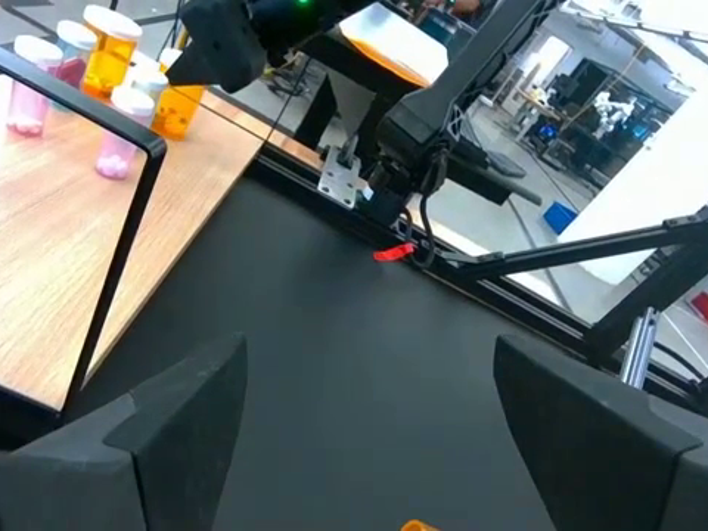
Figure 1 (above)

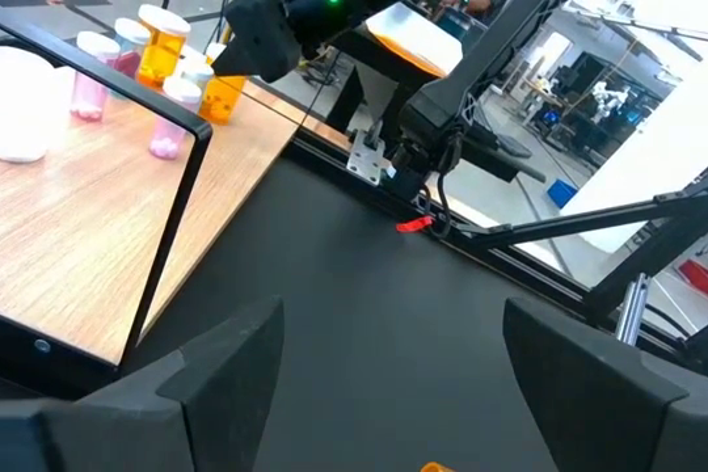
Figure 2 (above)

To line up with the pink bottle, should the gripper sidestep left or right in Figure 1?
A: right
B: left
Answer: B
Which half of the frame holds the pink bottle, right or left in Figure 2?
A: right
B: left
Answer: B
